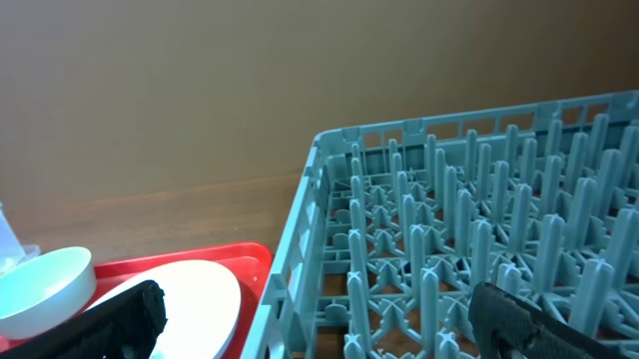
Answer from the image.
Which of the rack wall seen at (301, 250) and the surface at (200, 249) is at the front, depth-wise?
the rack wall seen at (301, 250)
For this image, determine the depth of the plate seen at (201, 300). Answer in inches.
~13.9 inches
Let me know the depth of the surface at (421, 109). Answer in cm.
~57.8 centimetres
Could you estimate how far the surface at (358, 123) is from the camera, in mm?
~594 millimetres
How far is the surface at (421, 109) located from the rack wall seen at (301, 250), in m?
~0.393 metres
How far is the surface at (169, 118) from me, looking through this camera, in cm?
~60.5 centimetres
